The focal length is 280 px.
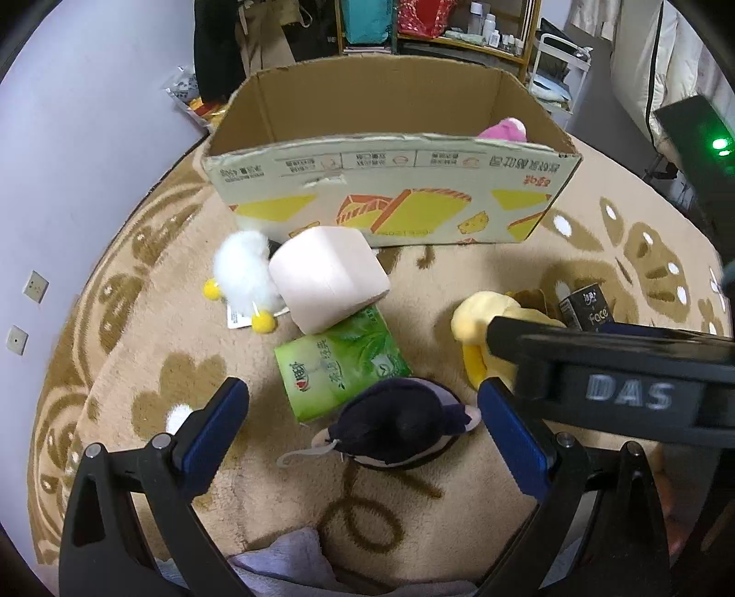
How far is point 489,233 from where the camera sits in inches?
8.48

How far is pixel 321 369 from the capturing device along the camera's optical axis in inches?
6.45

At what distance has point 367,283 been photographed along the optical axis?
6.58 inches

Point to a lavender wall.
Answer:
(69,160)

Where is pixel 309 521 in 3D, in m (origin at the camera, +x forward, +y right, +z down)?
(0.143, -0.036, 0.148)

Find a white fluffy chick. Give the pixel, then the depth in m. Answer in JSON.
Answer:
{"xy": [243, 276], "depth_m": 0.170}

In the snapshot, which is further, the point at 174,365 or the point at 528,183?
the point at 174,365

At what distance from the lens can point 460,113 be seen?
24.0cm

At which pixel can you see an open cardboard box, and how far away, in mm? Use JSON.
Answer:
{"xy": [390, 184], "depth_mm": 161}

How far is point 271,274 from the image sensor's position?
0.535 feet

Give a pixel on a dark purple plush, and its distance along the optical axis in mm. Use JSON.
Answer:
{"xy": [399, 428], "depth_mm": 92}

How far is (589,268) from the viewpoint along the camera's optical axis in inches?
8.64

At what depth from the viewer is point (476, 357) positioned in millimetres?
155

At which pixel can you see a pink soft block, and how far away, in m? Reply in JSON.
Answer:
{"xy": [326, 279], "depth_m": 0.147}

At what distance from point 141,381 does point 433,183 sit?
0.274 meters

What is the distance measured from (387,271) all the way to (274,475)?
0.575 ft

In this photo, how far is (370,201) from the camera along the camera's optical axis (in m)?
0.176

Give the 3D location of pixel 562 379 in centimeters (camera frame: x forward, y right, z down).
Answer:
(6.3, 5.6, 2.2)

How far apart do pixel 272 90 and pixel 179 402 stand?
0.930ft

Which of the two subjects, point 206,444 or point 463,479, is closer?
point 206,444

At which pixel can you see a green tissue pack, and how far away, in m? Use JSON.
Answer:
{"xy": [340, 367], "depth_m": 0.163}

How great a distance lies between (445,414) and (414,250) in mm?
156
